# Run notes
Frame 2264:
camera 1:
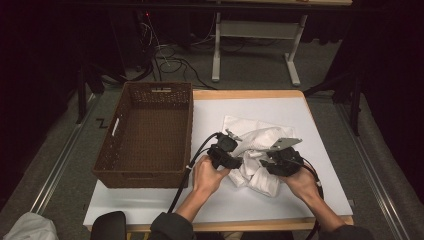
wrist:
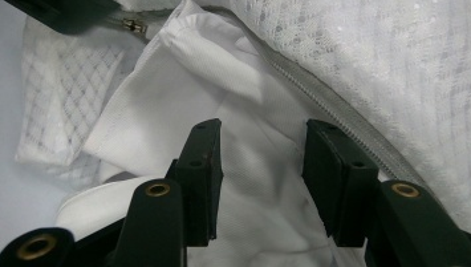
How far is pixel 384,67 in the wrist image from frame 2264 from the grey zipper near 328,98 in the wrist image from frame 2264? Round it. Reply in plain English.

Straight-line distance, pixel 384,67 in the wrist image from frame 2264 to the grey zipper near 328,98 in the wrist image from frame 2264: 2 cm.

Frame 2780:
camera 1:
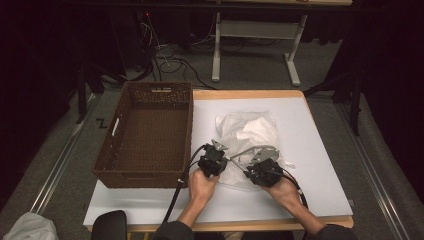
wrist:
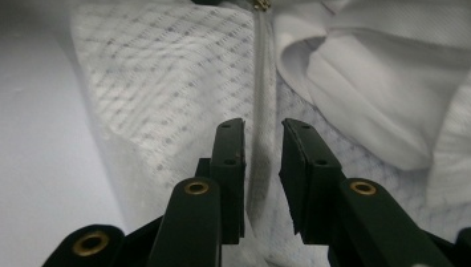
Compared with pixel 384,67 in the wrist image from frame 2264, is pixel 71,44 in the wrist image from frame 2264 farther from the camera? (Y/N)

Y.

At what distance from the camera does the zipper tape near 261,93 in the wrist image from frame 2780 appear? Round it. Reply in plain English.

The depth of the zipper tape near 261,93 in the wrist image from frame 2780 is 11 cm.

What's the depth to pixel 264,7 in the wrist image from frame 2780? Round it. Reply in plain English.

The distance between the lens and pixel 264,7 in the wrist image from frame 2780 is 11 cm.

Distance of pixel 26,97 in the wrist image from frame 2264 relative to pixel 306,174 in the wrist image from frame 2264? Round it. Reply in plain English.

A straight line from pixel 306,174 in the wrist image from frame 2264 to pixel 26,97 in the wrist image from frame 2264 would be 15 cm long.

